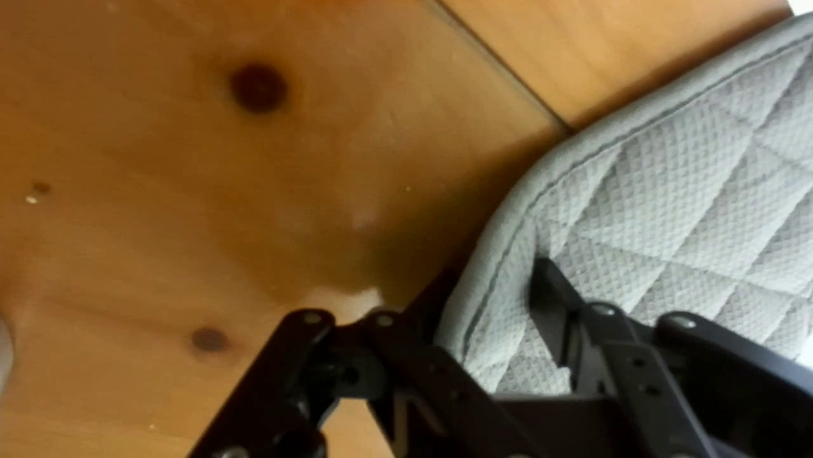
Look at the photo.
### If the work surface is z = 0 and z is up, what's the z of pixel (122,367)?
0.0 centimeters

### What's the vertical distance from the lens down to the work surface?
12.2 centimeters

